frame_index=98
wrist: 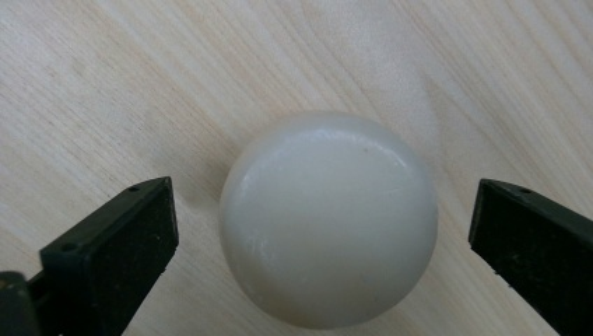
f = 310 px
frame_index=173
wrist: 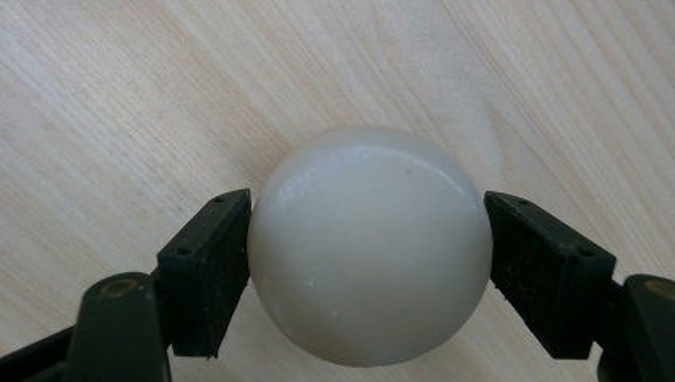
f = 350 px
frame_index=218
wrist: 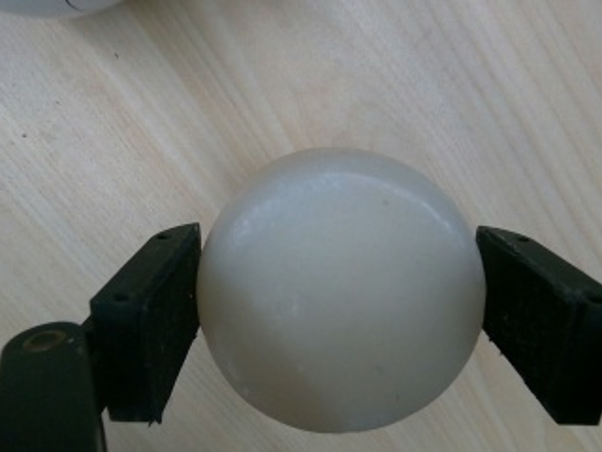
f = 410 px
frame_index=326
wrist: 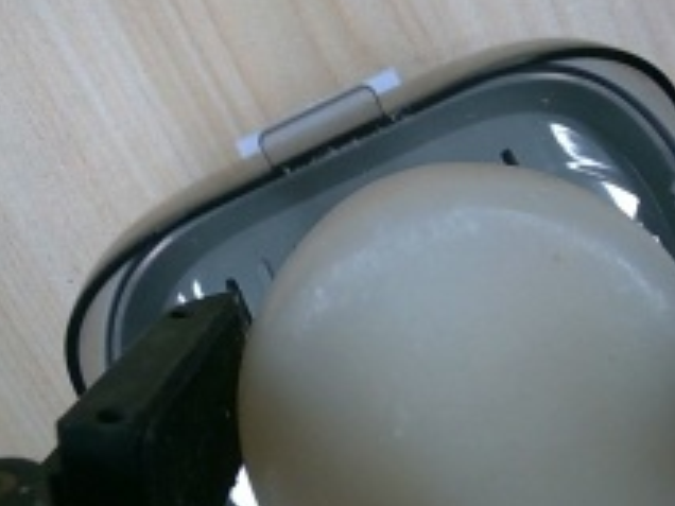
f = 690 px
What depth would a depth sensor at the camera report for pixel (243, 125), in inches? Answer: 6.9 inches
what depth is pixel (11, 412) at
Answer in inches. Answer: 7.3 inches
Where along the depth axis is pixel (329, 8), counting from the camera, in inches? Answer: 6.7 inches
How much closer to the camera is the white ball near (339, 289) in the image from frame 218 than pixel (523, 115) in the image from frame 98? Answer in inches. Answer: 1.8 inches
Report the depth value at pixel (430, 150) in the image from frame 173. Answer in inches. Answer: 3.1 inches
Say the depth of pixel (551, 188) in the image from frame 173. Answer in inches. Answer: 5.8 inches
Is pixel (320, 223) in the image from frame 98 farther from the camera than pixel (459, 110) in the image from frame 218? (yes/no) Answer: no
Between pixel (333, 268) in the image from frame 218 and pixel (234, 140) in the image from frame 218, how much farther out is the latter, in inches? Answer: 3.0 inches
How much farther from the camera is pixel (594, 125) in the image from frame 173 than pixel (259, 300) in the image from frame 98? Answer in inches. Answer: 2.1 inches
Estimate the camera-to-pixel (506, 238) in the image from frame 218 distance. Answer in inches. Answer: 3.5 inches
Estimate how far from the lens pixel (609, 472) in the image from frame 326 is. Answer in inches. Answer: 2.9 inches
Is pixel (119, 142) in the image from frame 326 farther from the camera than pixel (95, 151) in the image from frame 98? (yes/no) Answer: yes
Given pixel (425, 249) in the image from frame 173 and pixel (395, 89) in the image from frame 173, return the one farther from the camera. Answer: pixel (395, 89) in the image from frame 173
